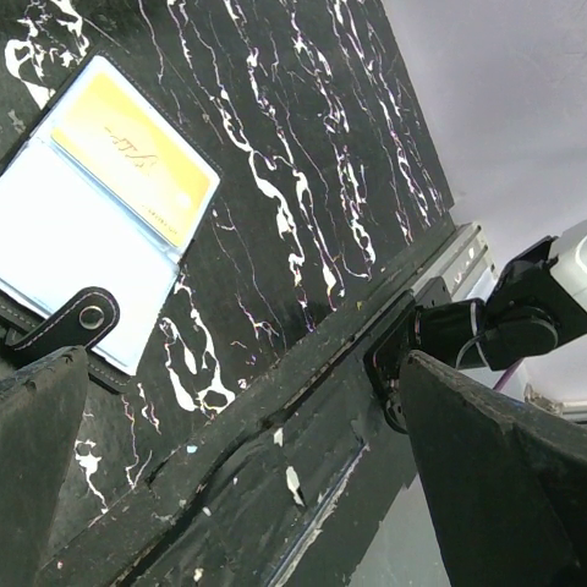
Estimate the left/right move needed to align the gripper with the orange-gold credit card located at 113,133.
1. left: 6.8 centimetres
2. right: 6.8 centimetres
1
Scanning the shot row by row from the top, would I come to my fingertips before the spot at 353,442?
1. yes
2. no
1
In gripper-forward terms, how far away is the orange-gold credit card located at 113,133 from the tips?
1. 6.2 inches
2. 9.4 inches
1
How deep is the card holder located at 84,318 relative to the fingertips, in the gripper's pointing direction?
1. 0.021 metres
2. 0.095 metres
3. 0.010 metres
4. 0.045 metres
4
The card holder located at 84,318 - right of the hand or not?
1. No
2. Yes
1
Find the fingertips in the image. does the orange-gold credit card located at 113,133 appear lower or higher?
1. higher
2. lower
1
